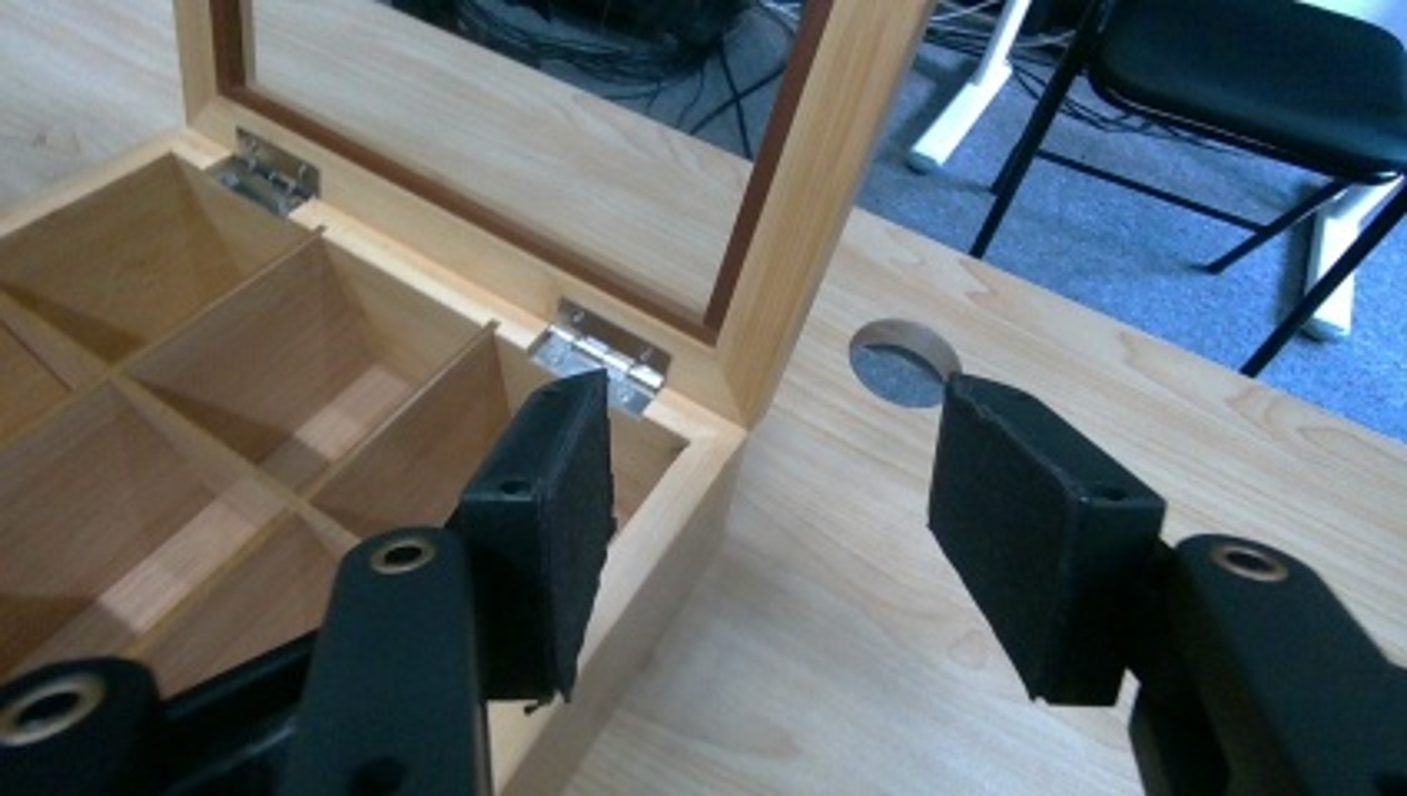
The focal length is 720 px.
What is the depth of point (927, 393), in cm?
32.6
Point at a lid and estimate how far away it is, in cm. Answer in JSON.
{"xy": [360, 87], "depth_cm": 23.6}
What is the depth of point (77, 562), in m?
0.203
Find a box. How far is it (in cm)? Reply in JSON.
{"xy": [277, 353], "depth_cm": 23.2}
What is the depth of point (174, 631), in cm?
15.3
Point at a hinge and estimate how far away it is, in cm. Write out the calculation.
Position in the image: (582, 343)
Edges: (549, 329), (660, 389)
Span in pixels = √((660 - 549)² + (389 - 329)²) = 126 px
Actual span ≈ 3.8 cm
Depth = focal length × actual span / span in pixels = 720 × 3.8 / 126 = 21.7 cm
